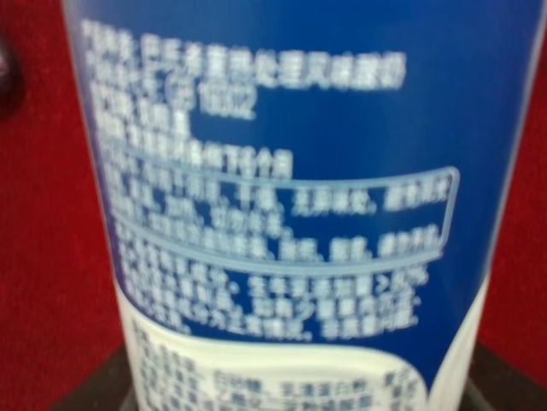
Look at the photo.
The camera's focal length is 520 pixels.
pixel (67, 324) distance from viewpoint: 361 mm
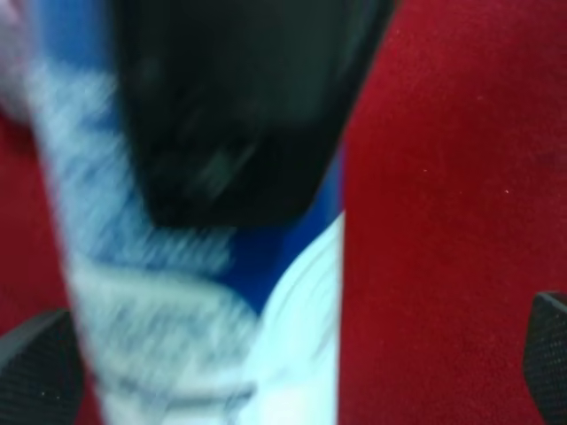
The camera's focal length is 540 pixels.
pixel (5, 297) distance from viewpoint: 401 mm
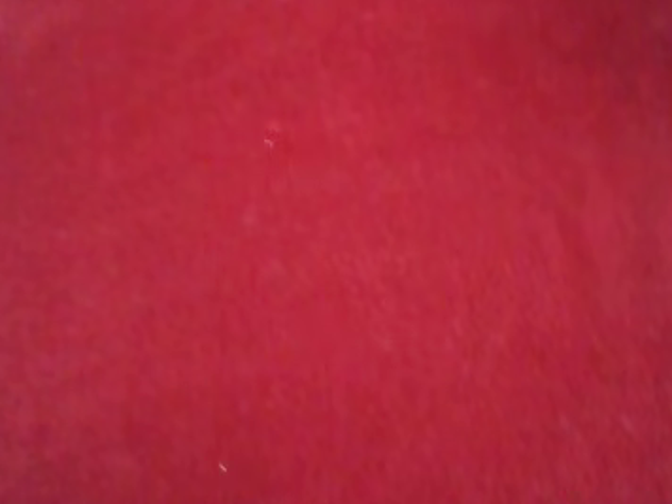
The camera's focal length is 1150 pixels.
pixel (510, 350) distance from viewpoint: 399 mm
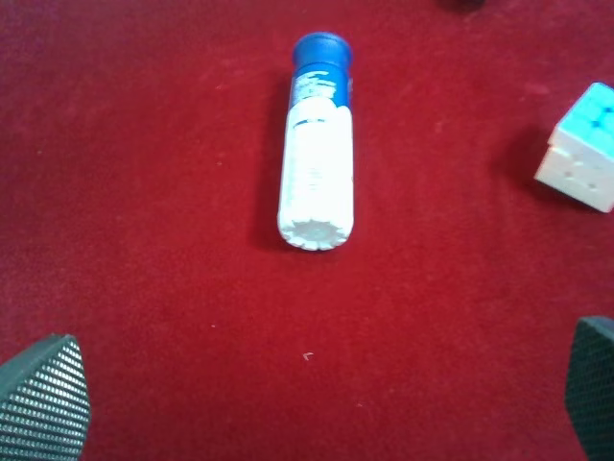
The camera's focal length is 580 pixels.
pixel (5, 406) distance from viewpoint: 91 mm
